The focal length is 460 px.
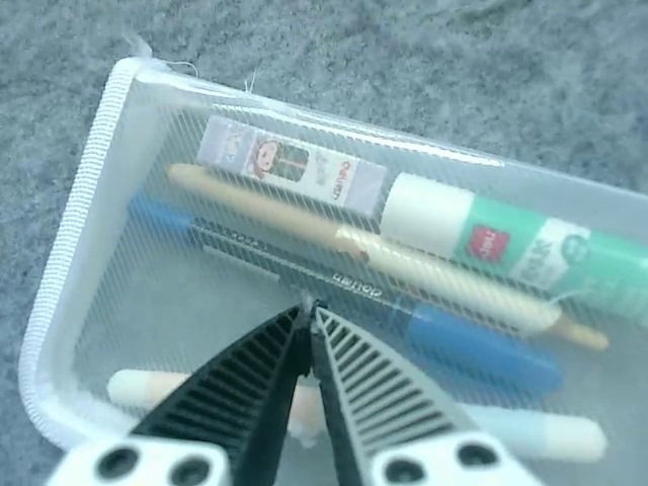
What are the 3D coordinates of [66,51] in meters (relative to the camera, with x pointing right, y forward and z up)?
(-0.106, 0.189, 0.079)

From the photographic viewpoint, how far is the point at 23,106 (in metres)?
0.189

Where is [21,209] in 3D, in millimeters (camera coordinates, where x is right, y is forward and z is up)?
(-121, 185, 13)

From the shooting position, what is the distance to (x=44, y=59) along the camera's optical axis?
191 millimetres

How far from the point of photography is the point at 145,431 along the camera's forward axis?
0.283 feet

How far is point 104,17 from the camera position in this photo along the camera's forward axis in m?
0.188

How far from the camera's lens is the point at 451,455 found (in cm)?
7.5

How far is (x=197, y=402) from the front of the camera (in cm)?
9.4

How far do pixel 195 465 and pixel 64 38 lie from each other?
0.187m

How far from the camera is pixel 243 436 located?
0.287 ft

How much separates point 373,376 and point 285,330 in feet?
0.100

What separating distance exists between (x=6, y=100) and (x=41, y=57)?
0.023 m

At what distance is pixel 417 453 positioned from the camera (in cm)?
7.6

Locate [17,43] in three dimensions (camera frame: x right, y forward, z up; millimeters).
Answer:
(-129, 192, 84)

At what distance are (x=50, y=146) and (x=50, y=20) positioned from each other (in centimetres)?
5.5

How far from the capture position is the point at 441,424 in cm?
8.6
